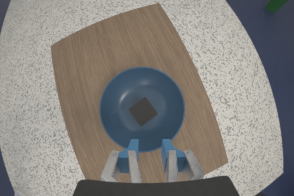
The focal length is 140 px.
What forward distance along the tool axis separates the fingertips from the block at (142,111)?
around 0.121 m
